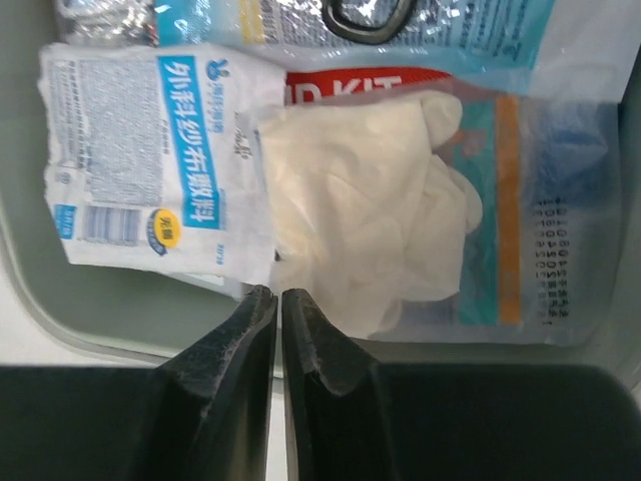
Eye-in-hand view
### How far is it from point (381, 352) over to point (428, 271)? I need it in centimeters. A rough figure will do.
4 centimetres

### Guess how far point (119, 142) is from the lens. I need it in centimeters. A rough figure will do.
18 centimetres

### Point (542, 74) is how far from point (393, 53)? I need it in centimeters. A rough figure will do.
5 centimetres

### Give me the range from the camera to point (542, 74). I need it in centimeters. A rough figure will do.
15 centimetres

### How far are point (119, 142) and point (98, 251) from each other? I need it in centimeters. A rough figure will do.
5 centimetres

### What is the distance between the camera and point (503, 151)? I need it in centimeters. A rough figure will do.
16 centimetres

### I'd like the distance from the camera to point (381, 352). I need it in centimeters. A rough figure will do.
17 centimetres

